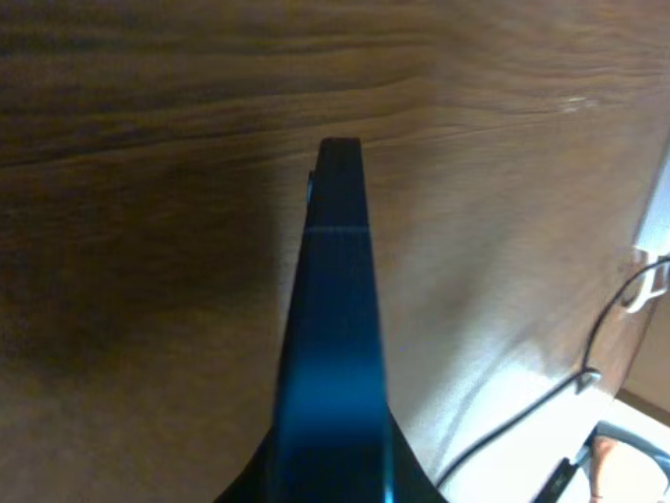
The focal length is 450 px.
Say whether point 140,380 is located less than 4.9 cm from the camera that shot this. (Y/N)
N
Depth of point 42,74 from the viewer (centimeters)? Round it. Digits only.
7
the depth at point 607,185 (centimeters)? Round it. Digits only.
30
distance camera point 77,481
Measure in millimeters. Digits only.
98
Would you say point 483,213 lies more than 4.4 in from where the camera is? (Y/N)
Y
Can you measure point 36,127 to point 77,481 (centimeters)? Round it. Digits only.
7
